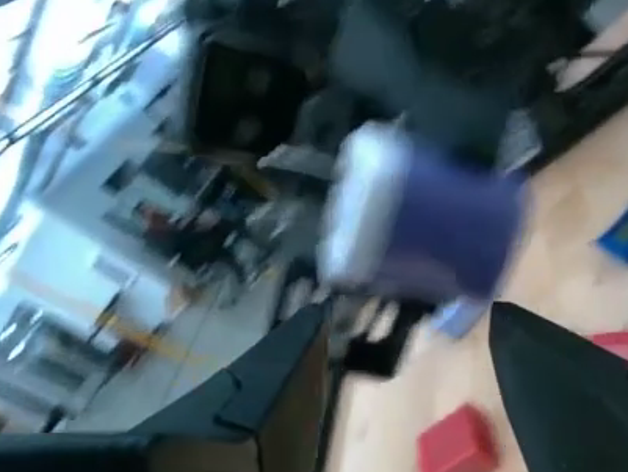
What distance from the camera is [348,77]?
0.510 ft

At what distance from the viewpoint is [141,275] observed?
520.1cm

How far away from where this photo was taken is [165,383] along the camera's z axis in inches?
201.51

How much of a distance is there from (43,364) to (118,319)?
2.425 ft

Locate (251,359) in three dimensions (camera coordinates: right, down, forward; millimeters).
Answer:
(-9, 19, 80)

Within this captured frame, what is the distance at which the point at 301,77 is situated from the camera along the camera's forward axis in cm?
19.3

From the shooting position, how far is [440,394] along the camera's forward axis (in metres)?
0.455

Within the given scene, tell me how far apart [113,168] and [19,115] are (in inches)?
38.88

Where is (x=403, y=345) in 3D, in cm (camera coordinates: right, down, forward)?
(3.8, 4.6, 21.3)

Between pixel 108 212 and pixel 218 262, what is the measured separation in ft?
3.774

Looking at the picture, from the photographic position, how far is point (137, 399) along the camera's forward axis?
5.018 meters

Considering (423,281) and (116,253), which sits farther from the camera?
(116,253)

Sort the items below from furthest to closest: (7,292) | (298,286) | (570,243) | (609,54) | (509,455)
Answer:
1. (7,292)
2. (609,54)
3. (570,243)
4. (509,455)
5. (298,286)

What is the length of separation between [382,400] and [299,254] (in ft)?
1.294

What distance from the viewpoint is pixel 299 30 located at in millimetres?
231

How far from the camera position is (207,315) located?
17.376 feet

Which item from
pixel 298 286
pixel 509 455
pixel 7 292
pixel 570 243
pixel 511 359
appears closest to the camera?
pixel 511 359

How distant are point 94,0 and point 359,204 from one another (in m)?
5.137

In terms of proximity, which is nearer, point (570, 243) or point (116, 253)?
point (570, 243)

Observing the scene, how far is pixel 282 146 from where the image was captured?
200mm

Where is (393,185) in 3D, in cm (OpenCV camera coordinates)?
(1.5, -0.9, 9.4)

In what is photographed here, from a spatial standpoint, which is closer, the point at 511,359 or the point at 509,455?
the point at 511,359
